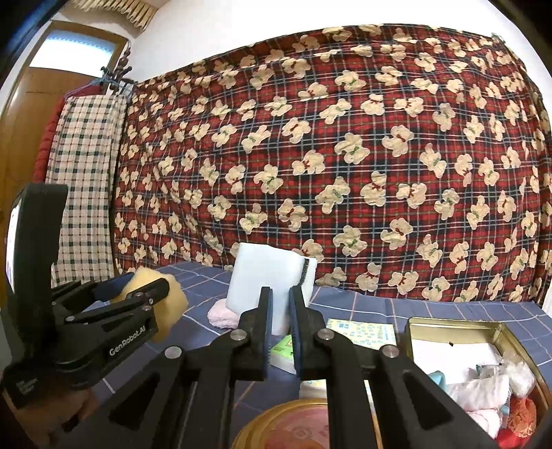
<question>What's the depth to the spot at pixel [237, 357]? No need to be exact.</question>
<answer>3 in.</answer>
<question>What's the depth to the open gold tin seen at [449, 326]? No need to be exact.</question>
<answer>9 in.</answer>
<question>What's the depth to the white sponge seen at [273, 276]? No need to be exact.</question>
<answer>5 in.</answer>
